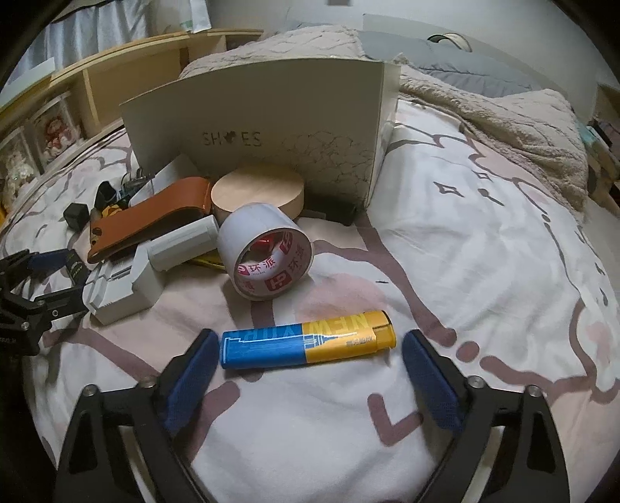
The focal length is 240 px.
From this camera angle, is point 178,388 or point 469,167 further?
point 469,167

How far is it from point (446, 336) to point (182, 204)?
16.9 cm

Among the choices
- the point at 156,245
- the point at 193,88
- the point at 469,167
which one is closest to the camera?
the point at 156,245

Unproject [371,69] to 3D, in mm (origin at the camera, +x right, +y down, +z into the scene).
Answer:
(35, -115, 102)

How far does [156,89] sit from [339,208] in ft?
0.69

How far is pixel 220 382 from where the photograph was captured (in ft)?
0.30

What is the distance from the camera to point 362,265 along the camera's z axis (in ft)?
0.45

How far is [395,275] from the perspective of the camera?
0.426 ft

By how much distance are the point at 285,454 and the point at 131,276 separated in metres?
0.12

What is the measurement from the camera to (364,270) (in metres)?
0.13

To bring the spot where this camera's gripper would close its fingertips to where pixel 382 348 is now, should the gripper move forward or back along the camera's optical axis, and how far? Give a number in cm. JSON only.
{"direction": "back", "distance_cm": 2.9}

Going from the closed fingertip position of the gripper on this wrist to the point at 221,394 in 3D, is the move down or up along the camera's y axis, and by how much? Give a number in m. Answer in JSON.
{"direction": "down", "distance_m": 0.019}

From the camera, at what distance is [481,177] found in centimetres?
22.9

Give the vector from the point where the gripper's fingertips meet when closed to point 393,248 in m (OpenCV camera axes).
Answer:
(0.050, -0.048, 0.015)

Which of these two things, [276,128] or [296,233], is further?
[276,128]

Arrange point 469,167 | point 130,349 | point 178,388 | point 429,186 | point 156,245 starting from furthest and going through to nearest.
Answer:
point 469,167 → point 429,186 → point 156,245 → point 130,349 → point 178,388

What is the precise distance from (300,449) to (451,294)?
0.11 m

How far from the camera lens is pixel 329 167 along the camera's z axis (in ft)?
0.54

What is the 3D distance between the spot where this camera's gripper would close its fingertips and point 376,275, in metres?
0.05

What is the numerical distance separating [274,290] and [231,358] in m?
0.04

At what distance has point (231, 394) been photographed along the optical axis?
8.7 centimetres

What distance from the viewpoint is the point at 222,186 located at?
156 mm

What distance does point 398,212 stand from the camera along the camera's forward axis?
0.558 feet

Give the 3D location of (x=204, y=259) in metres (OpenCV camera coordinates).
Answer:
(-0.067, -0.004, 0.137)

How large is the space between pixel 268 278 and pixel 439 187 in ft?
0.60

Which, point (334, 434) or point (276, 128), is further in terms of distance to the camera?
point (276, 128)

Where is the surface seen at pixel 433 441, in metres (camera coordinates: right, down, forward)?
(0.051, 0.073, 0.070)
